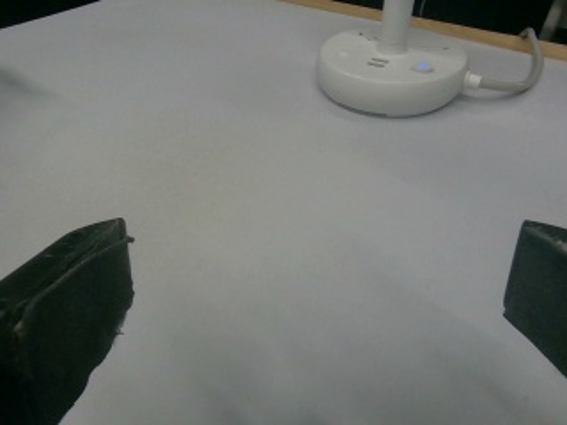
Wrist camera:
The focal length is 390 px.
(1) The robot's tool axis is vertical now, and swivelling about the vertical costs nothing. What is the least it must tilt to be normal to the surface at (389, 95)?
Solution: 79 deg
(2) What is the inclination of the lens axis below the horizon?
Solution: 44 deg
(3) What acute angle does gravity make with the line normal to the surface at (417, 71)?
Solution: 5 deg
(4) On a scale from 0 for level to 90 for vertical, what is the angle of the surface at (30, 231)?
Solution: 0 deg
